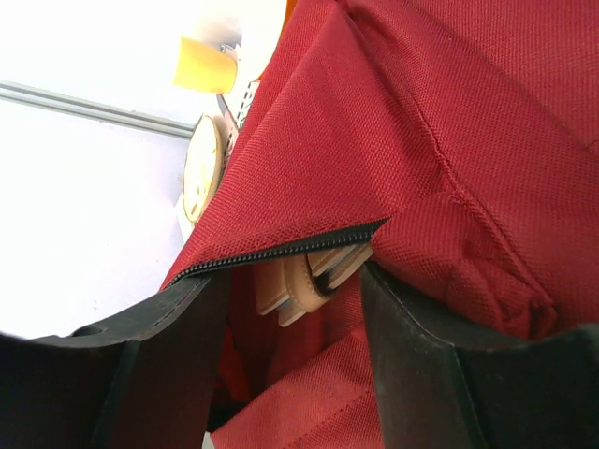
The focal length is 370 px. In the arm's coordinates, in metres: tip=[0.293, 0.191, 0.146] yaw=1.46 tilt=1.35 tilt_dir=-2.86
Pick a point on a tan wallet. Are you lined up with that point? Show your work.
Tan wallet: at (285, 281)
Spot straight below the gripper: (296, 268)
Offset right in the image: about -0.008 m
Offset up in the image: about -0.004 m
Image right, in the arm's axes = (cos(yaw), sin(yaw)) = (cos(1.46), sin(1.46)) = (0.111, 0.994)
Image up, in the arm's axes = (-sin(yaw), cos(yaw)) = (-0.994, 0.111)
Move = offset right * image right + offset up * image up = -0.008 * (0.111, 0.994) + (-0.004) * (-0.994, 0.111) = (0.003, -0.008) m
New position = tip + move = (0.293, 0.191) + (0.003, -0.008) = (0.296, 0.183) m
Length of the move = sqrt(0.003^2 + (-0.008)^2) = 0.009 m
Lined up (within 0.02 m)? 0.009 < 0.02, so yes
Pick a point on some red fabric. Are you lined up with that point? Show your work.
Red fabric: at (442, 119)
Spot straight below the gripper: (296, 268)
Offset right in the image: about 0.054 m
Offset up in the image: about 0.050 m
Image right, in the arm's axes = (cos(yaw), sin(yaw)) = (cos(1.46), sin(1.46)) = (0.111, 0.994)
Image up, in the arm's axes = (-sin(yaw), cos(yaw)) = (-0.994, 0.111)
Move = offset right * image right + offset up * image up = 0.054 * (0.111, 0.994) + 0.050 * (-0.994, 0.111) = (-0.044, 0.059) m
New position = tip + move = (0.293, 0.191) + (-0.044, 0.059) = (0.249, 0.250) m
Length of the move = sqrt((-0.044)^2 + 0.059^2) = 0.074 m
Lined up (within 0.02 m)? 0.074 >= 0.02, so no
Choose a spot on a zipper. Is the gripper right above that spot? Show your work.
Zipper: at (358, 234)
Spot straight below the gripper: (296, 268)
Offset right in the image: about 0.039 m
Offset up in the image: about 0.007 m
Image right, in the arm's axes = (cos(yaw), sin(yaw)) = (cos(1.46), sin(1.46)) = (0.111, 0.994)
Image up, in the arm's axes = (-sin(yaw), cos(yaw)) = (-0.994, 0.111)
Move = offset right * image right + offset up * image up = 0.039 * (0.111, 0.994) + 0.007 * (-0.994, 0.111) = (-0.003, 0.040) m
New position = tip + move = (0.293, 0.191) + (-0.003, 0.040) = (0.290, 0.231) m
Length of the move = sqrt((-0.003)^2 + 0.040^2) = 0.040 m
Lined up (within 0.02 m)? 0.040 >= 0.02, so no
